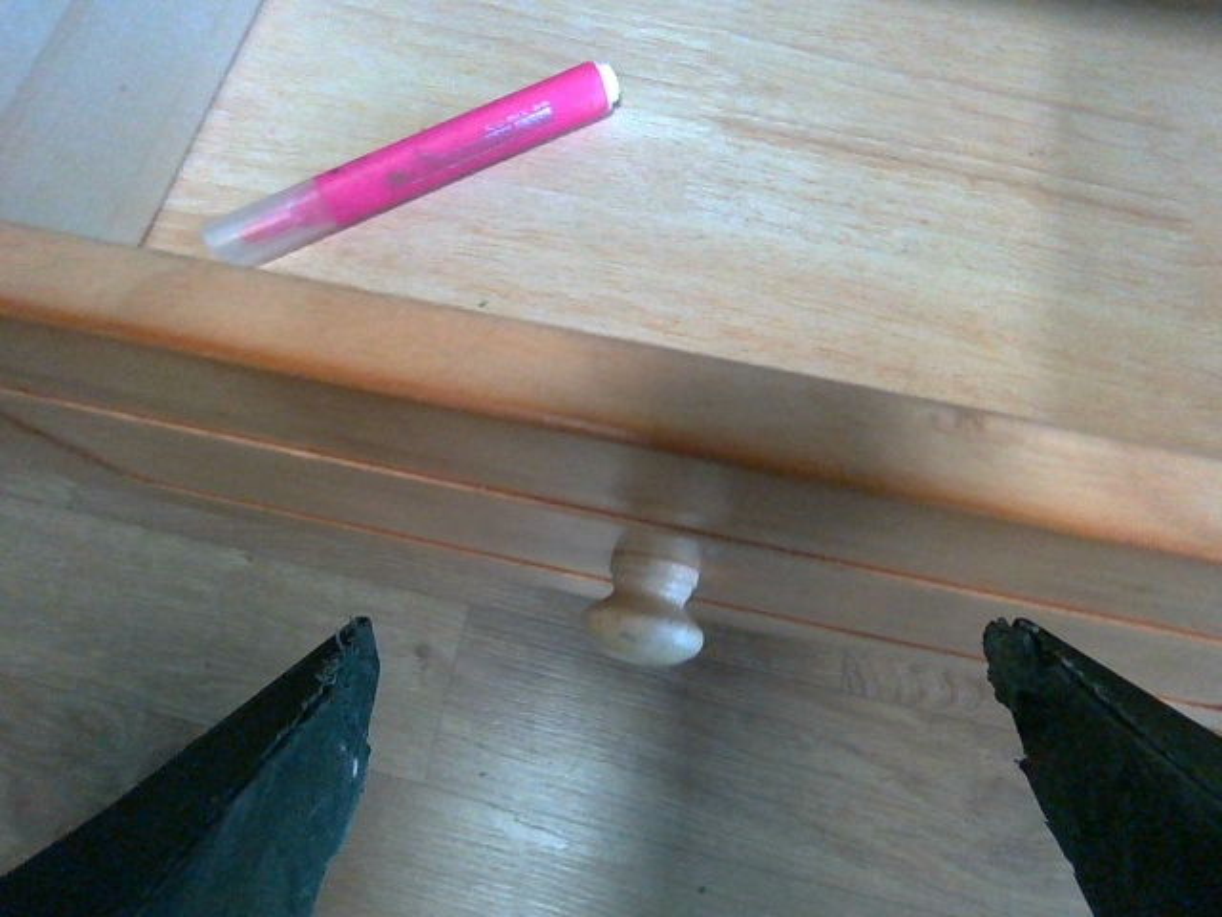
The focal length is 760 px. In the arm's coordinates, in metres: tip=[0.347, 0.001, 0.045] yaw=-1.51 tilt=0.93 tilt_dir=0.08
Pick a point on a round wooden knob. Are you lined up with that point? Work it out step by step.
Round wooden knob: at (646, 602)
Going straight down, the gripper lands at: (634, 759)
Offset right in the image ≈ -0.002 m
Offset up in the image ≈ 0.014 m
Image right, in the arm's axes = (cos(yaw), sin(yaw)) = (cos(-1.51), sin(-1.51)) = (0.061, -0.998)
Image up, in the arm's axes = (-sin(yaw), cos(yaw)) = (0.998, 0.061)
Move = offset right · image right + offset up · image up = -0.002 · (0.061, -0.998) + 0.014 · (0.998, 0.061) = (0.014, 0.003) m
Target = tip + move = (0.347, 0.001) + (0.014, 0.003) = (0.361, 0.004) m
Distance to move = √(0.014² + 0.003²) = 0.014 m
Lined up (within 0.02 m)? 0.014 < 0.02, so yes
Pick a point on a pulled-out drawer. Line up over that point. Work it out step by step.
Pulled-out drawer: at (802, 438)
Going straight down, the gripper lands at: (634, 759)
Offset right in the image ≈ 0.014 m
Offset up in the image ≈ 0.019 m
Image right, in the arm's axes = (cos(yaw), sin(yaw)) = (cos(-1.51), sin(-1.51)) = (0.061, -0.998)
Image up, in the arm's axes = (-sin(yaw), cos(yaw)) = (0.998, 0.061)
Move = offset right · image right + offset up · image up = 0.014 · (0.061, -0.998) + 0.019 · (0.998, 0.061) = (0.020, -0.013) m
Target = tip + move = (0.347, 0.001) + (0.020, -0.013) = (0.367, -0.012) m
Distance to move = √(0.020² + (-0.013)²) = 0.024 m
Lined up before moving (within 0.02 m)? 0.024 ≥ 0.02, so no
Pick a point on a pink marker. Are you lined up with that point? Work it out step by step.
Pink marker: at (411, 161)
Going straight down, the gripper lands at: (634, 759)
Offset right in the image ≈ -0.069 m
Offset up in the image ≈ 0.148 m
Image right, in the arm's axes = (cos(yaw), sin(yaw)) = (cos(-1.51), sin(-1.51)) = (0.061, -0.998)
Image up, in the arm's axes = (-sin(yaw), cos(yaw)) = (0.998, 0.061)
Move = offset right · image right + offset up · image up = -0.069 · (0.061, -0.998) + 0.148 · (0.998, 0.061) = (0.143, 0.078) m
Target = tip + move = (0.347, 0.001) + (0.143, 0.078) = (0.490, 0.079) m
Distance to move = √(0.143² + 0.078²) = 0.163 m
Lined up (within 0.02 m)? 0.163 ≥ 0.02, so no
